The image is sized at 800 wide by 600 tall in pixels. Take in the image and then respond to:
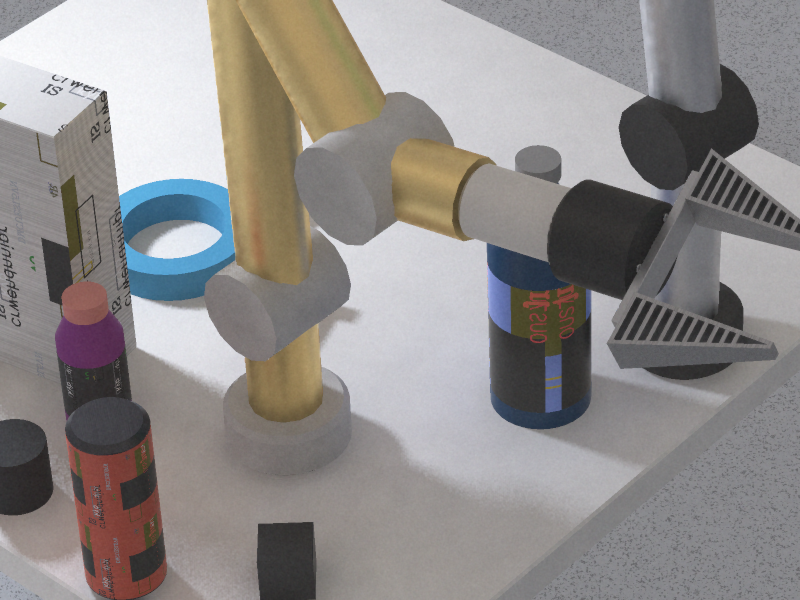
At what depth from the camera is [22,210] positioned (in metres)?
2.10

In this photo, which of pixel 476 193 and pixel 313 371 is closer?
pixel 476 193

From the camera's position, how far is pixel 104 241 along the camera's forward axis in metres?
2.13

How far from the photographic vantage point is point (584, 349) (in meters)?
2.11

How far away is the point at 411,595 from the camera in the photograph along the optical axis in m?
2.02

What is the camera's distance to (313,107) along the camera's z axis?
72.26 inches

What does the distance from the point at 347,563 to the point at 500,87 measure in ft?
1.76

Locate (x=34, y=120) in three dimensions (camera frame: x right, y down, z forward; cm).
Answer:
(-23.8, -11.7, 205.4)

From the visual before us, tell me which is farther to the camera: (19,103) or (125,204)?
(125,204)

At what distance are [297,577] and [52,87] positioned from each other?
36.6 cm

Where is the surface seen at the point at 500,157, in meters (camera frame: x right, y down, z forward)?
(0.076, -0.107, 2.374)

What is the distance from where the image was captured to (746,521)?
2.96 metres

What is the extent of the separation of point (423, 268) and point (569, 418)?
0.20 m

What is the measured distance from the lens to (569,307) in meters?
2.07

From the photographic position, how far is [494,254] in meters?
2.06

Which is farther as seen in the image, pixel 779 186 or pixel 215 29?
pixel 779 186

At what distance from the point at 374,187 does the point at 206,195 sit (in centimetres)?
52.5
